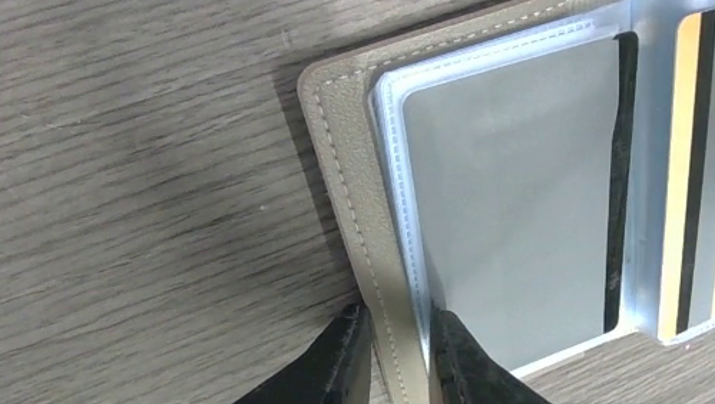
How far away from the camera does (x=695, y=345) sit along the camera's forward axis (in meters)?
0.193

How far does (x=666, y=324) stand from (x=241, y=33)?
135mm

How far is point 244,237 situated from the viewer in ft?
0.438

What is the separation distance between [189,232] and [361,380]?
0.046 meters

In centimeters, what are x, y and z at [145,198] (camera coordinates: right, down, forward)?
(-4.1, 0.0, 12.5)

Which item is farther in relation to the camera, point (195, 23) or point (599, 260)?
point (599, 260)

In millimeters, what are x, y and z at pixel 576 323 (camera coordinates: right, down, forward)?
(60, 33, 164)

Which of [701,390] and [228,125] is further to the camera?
[701,390]

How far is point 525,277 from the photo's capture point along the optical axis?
0.153 m

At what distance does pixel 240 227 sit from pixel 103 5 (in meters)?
0.048

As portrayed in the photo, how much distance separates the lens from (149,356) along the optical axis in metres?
0.138

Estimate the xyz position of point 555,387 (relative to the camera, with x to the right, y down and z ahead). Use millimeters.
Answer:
(60, 56, 181)

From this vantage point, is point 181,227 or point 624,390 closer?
point 181,227

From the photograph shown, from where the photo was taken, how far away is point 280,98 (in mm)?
125

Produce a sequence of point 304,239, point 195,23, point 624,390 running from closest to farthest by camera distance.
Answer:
point 195,23 < point 304,239 < point 624,390

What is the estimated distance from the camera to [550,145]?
14.0 cm

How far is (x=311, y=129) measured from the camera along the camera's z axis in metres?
0.127

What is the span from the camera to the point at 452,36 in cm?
12.8

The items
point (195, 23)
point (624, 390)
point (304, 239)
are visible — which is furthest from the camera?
point (624, 390)

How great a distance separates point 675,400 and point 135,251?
182 millimetres

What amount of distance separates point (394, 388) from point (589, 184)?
0.072 meters

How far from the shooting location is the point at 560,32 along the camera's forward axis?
13.1 centimetres
